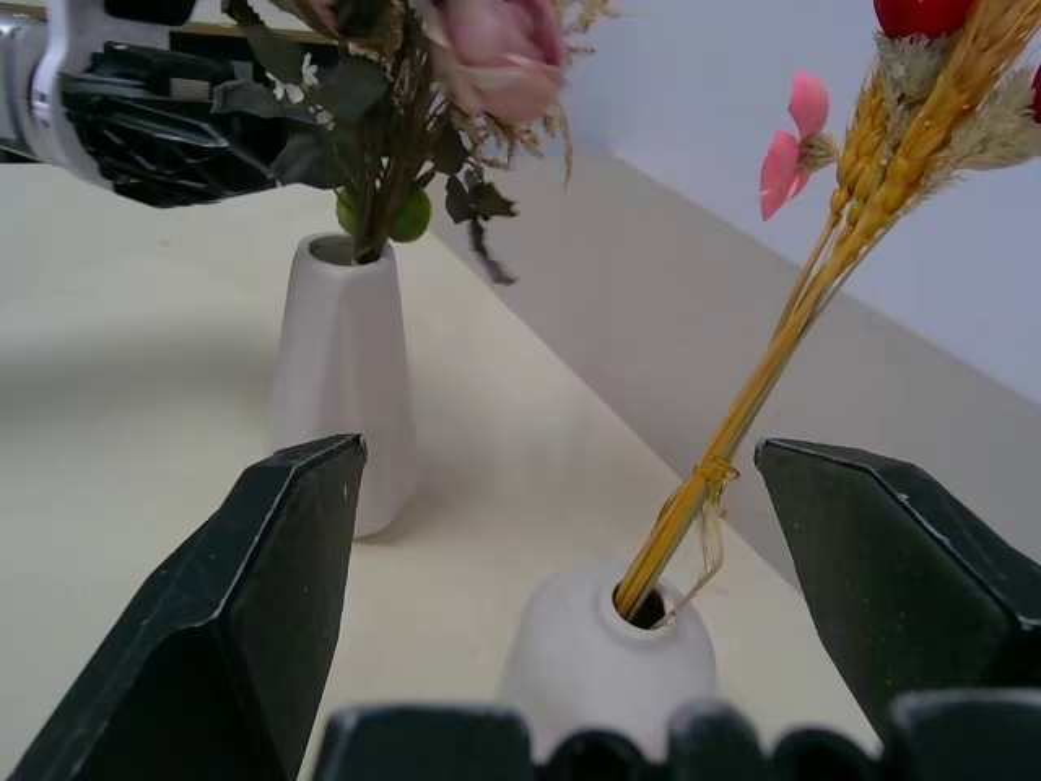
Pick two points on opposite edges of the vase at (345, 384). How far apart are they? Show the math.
True size ≈ 6.6 cm
Endpoints: (273, 390), (409, 380)
Apparent size = √((409 − 273)² + (390 − 380)²) = 136 px
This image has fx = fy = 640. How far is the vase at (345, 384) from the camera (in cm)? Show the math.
Depth = focal length × true size / apparent size = 640 × 6.6 / 136 = 31.1 cm
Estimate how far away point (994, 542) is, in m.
0.07
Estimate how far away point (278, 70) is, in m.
0.21
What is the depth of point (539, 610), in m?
0.23
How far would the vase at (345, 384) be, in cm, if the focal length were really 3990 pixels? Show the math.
Depth = focal length × true size / apparent size = 3990 × 6.6 / 136 = 193.6 cm
